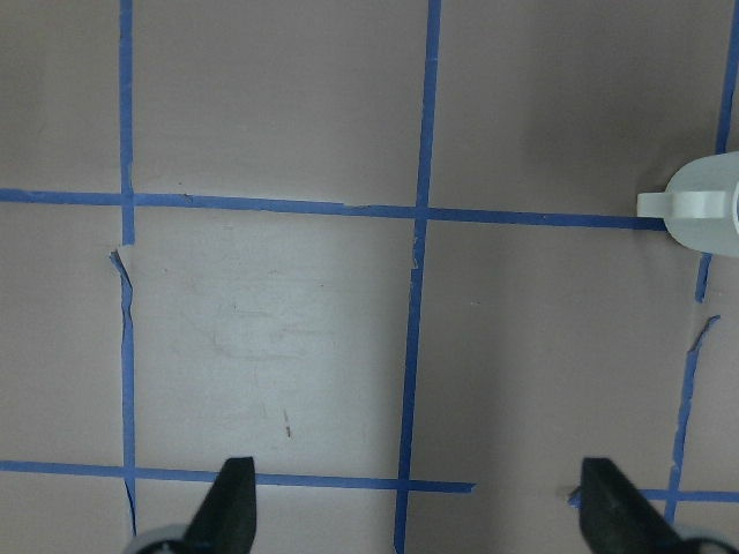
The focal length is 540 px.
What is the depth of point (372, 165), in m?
0.435
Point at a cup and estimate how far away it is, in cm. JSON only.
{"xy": [696, 207], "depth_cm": 35.9}
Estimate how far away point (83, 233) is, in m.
0.442
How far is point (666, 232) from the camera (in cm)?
44.5
